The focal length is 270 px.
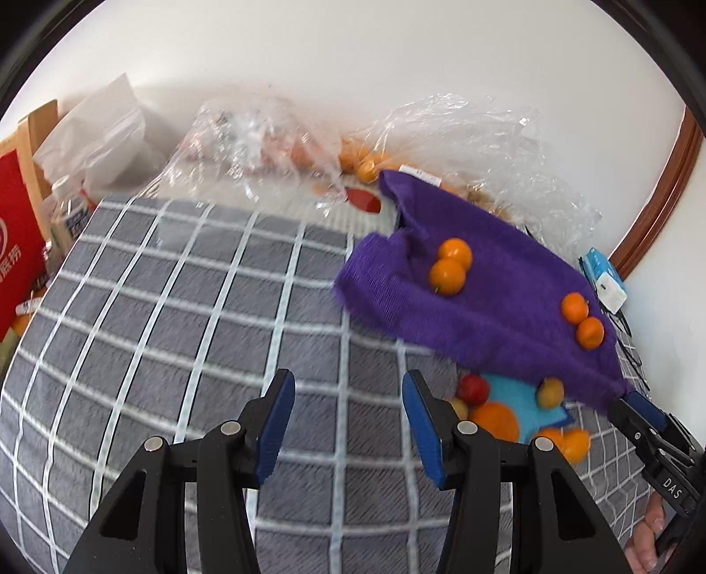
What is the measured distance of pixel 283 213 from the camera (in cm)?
22.5

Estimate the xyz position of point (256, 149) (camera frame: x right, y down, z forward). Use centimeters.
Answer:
(-9.2, -15.6, 22.6)

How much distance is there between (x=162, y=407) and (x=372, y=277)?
5.86 inches

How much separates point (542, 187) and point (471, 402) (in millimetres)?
391

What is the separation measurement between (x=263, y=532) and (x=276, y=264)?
17.5cm

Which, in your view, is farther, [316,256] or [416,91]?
[416,91]

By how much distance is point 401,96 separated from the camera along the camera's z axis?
31.4cm

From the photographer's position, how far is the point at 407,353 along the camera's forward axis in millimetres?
183

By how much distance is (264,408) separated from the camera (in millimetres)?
84

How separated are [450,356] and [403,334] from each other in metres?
0.04

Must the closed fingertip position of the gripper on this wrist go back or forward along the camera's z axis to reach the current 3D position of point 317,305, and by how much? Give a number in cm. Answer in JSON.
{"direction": "forward", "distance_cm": 5.3}

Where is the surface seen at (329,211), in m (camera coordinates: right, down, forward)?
(-0.019, -0.099, 0.271)

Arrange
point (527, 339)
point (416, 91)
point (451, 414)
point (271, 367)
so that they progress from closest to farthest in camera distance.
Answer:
point (451, 414) < point (271, 367) < point (527, 339) < point (416, 91)

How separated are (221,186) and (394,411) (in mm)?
233

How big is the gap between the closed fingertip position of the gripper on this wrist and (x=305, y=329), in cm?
5.2

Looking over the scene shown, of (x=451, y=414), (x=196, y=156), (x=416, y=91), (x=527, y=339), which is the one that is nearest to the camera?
(x=451, y=414)

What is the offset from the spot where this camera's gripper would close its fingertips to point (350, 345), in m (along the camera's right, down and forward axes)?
(0.001, -0.011, 0.040)

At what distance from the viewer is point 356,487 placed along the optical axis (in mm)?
119

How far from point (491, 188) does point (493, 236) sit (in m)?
0.10

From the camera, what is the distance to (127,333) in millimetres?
131

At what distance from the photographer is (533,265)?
1.030 ft

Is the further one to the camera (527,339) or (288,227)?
(288,227)

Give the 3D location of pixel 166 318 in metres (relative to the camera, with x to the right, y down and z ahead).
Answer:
(-0.118, 0.007, 0.147)

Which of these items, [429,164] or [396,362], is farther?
[429,164]

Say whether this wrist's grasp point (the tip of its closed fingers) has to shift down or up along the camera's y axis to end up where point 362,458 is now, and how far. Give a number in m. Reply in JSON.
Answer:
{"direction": "down", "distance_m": 0.047}

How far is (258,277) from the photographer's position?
18.7 centimetres

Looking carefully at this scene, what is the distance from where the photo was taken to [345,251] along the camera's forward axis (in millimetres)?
222
